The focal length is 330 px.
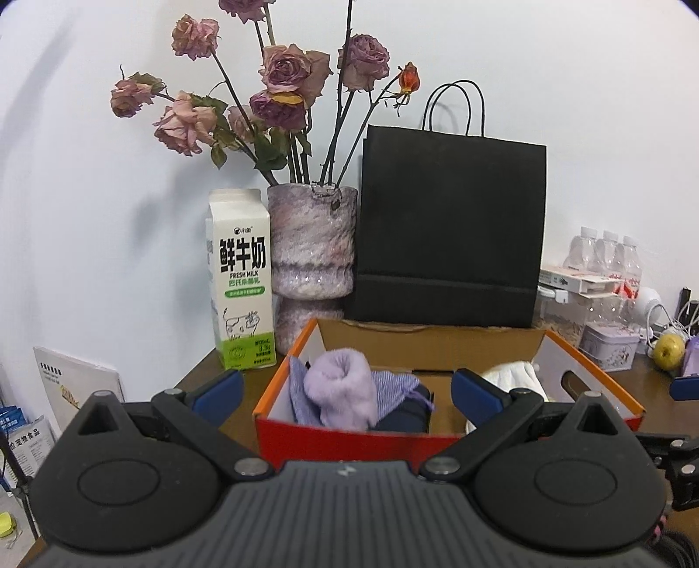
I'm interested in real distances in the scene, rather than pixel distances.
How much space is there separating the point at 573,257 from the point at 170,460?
62.7 centimetres

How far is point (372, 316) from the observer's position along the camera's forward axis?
426mm

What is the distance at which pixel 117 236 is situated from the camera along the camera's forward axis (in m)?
0.54

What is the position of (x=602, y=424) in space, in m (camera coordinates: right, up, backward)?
(0.074, -0.039, -0.068)

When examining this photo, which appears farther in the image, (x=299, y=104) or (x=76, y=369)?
(x=76, y=369)

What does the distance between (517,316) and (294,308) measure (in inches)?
12.02

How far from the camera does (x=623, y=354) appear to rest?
1.272ft

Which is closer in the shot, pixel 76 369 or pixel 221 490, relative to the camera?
pixel 221 490

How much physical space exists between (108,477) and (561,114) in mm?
686

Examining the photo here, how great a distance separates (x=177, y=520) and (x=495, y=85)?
24.59 inches

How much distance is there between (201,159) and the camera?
502 millimetres

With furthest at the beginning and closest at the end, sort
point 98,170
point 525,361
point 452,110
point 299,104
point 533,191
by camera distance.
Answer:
point 98,170 → point 452,110 → point 525,361 → point 533,191 → point 299,104

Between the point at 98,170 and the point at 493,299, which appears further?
the point at 98,170

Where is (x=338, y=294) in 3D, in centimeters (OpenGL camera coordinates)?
(-1.3, -0.4, -42.0)

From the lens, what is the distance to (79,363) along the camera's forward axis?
0.62 m

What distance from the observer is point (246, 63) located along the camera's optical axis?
45.4 centimetres

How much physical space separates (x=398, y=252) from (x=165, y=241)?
428 millimetres

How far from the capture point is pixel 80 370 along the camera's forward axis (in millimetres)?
623

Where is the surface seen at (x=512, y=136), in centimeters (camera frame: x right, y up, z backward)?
(27.8, 26.2, -45.7)

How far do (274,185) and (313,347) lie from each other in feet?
0.70

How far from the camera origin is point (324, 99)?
46.7 cm

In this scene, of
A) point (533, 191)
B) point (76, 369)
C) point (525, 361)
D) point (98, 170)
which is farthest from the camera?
point (76, 369)

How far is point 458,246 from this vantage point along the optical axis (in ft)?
1.32
